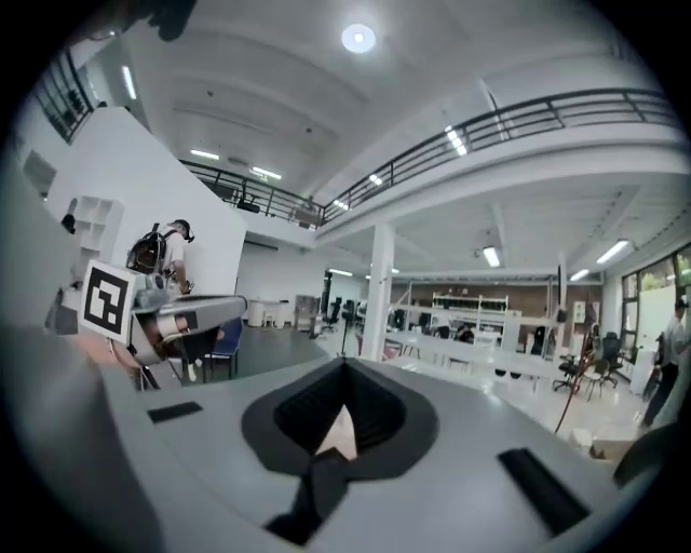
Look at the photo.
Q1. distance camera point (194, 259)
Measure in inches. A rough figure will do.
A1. 66

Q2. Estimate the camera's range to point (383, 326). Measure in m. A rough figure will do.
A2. 2.27

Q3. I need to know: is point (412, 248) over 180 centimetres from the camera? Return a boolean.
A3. True

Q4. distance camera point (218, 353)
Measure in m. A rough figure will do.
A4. 1.43

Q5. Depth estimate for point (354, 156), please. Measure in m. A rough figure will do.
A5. 3.98

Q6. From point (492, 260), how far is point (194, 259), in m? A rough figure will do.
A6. 5.24

